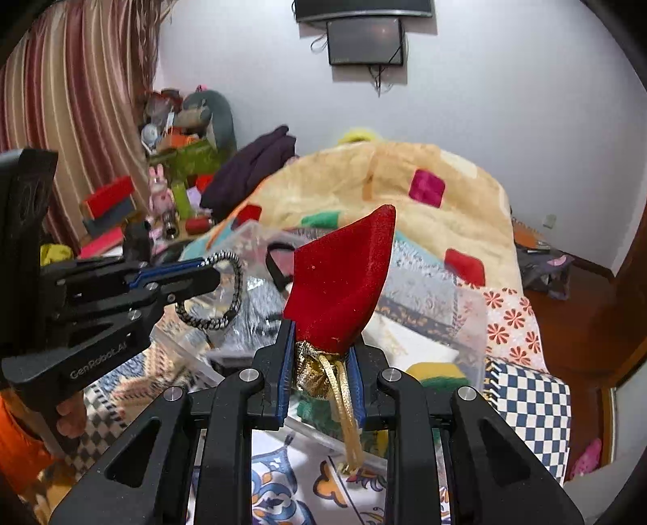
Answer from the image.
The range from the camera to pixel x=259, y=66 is 118 centimetres.
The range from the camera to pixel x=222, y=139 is 148 centimetres.
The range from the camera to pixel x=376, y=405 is 7 centimetres.
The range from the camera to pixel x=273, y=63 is 114 centimetres.
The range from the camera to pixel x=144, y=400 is 18 centimetres.
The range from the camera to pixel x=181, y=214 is 97 centimetres.
